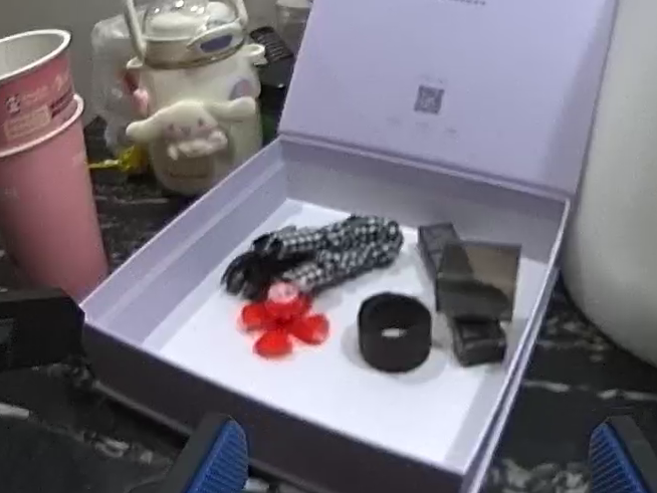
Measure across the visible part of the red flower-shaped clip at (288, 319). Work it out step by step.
True size: about 4.3 cm
Opposite edges: (254, 345), (311, 303)
Size in pixels = sqrt((311 - 254)^2 + (345 - 303)^2) = 71 px
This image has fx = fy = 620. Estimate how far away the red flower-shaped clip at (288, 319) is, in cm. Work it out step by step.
Distance = focal length * true size / size in pixels = 620 * 4.3 / 71 = 37.5 cm
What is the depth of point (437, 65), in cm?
41.7
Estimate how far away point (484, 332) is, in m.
0.34
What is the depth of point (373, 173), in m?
0.44
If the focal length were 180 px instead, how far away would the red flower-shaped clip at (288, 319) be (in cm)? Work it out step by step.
Distance = focal length * true size / size in pixels = 180 * 4.3 / 71 = 10.9 cm
